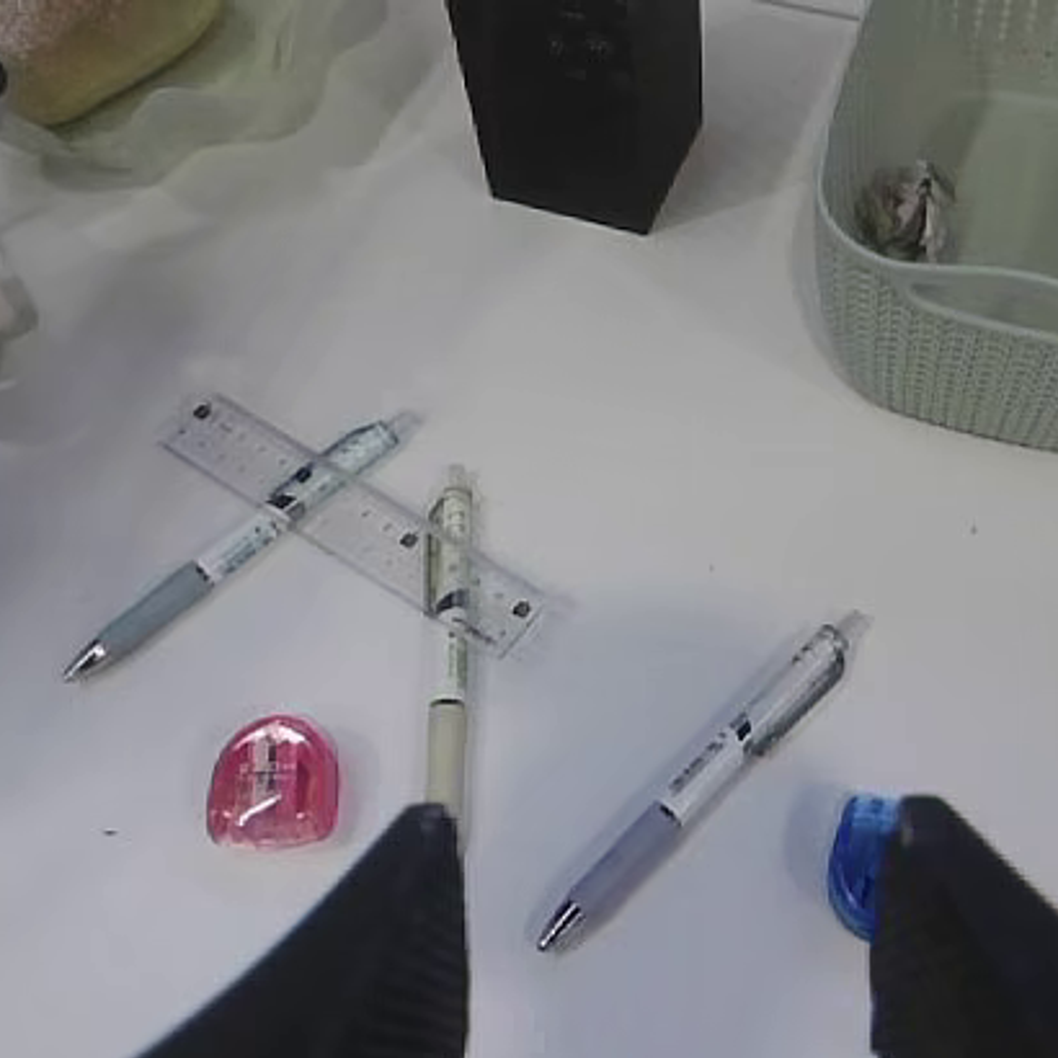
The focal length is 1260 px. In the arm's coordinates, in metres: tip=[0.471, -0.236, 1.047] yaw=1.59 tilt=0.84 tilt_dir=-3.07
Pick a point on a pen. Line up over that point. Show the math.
Pen: at (814, 669)
Going straight down, the gripper lands at: (700, 1030)
Error right in the picture ~ 0.040 m
Error up in the picture ~ 0.111 m
Picture right, in the arm's axes = (cos(yaw), sin(yaw)) = (cos(1.59), sin(1.59)) = (-0.019, 1.000)
Picture up, in the arm's axes = (-sin(yaw), cos(yaw)) = (-1.000, -0.019)
Move = error right * picture right + error up * picture up = 0.040 * (-0.019, 1.000) + 0.111 * (-1.000, -0.019) = (-0.112, 0.038) m
Goal = tip + move = (0.471, -0.236) + (-0.112, 0.038) = (0.359, -0.198) m
Length of the move = sqrt((-0.112)**2 + 0.038**2) = 0.118 m
Lined up before the move (within 0.02 m)? 0.118 >= 0.02, so no
